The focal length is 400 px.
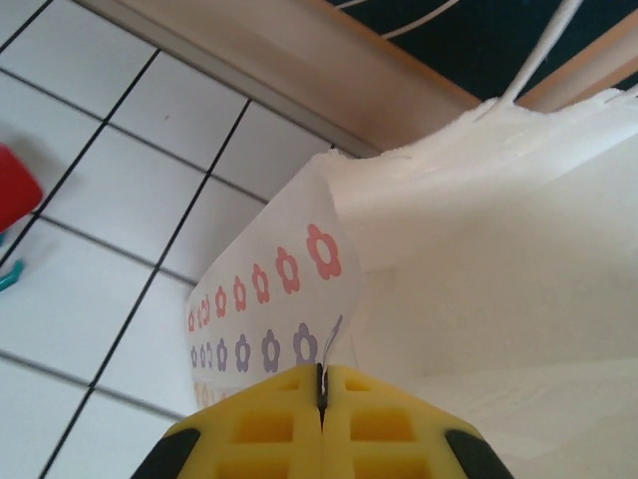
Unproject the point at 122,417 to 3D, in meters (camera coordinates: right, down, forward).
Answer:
(-0.145, 0.131, 0.291)

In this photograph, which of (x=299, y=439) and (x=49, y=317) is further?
(x=49, y=317)

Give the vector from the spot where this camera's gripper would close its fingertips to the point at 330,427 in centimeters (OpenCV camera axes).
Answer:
(0.1, -0.4, -2.9)

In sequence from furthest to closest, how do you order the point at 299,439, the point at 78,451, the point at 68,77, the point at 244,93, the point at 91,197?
1. the point at 244,93
2. the point at 68,77
3. the point at 91,197
4. the point at 78,451
5. the point at 299,439

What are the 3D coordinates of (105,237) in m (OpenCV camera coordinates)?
(-0.175, -0.004, 0.323)

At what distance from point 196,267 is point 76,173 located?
0.13 m

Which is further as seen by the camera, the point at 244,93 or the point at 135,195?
the point at 244,93

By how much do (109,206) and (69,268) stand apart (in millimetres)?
60

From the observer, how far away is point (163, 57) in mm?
389

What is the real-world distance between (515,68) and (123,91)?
0.35 meters

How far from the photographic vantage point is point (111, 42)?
37.4 cm

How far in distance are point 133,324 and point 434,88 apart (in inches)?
13.31

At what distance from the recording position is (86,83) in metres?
0.35

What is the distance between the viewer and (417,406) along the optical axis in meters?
0.07

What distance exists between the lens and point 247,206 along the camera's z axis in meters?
0.38

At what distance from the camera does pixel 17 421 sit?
0.27 m

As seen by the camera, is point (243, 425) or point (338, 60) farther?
point (338, 60)

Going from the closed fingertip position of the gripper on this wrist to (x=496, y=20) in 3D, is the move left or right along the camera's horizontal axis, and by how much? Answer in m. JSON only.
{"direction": "right", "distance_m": 0.137}

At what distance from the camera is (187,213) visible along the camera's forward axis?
13.90 inches

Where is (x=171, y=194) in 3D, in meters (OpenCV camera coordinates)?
(-0.130, -0.043, 0.353)

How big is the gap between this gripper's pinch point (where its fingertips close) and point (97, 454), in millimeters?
271

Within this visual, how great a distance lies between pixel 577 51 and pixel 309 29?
22.2cm

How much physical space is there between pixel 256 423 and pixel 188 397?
0.27m

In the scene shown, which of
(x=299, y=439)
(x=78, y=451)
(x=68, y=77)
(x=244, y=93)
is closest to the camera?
(x=299, y=439)

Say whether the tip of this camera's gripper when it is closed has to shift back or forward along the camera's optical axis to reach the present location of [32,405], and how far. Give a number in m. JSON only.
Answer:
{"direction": "forward", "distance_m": 0.180}

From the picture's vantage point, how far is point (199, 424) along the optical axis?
0.07 m

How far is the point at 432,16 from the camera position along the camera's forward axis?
31.5 centimetres
